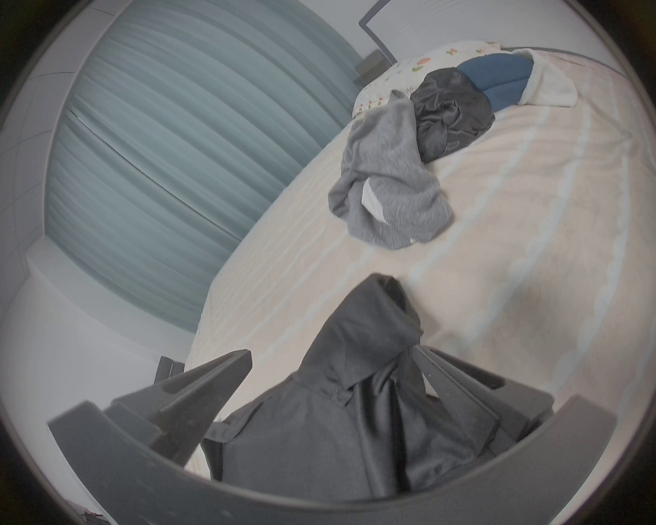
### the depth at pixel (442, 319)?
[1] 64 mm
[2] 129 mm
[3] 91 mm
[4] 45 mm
[2]

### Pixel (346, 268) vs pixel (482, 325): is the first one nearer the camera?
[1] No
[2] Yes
[1]

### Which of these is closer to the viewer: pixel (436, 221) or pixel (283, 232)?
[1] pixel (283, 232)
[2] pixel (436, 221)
[2]

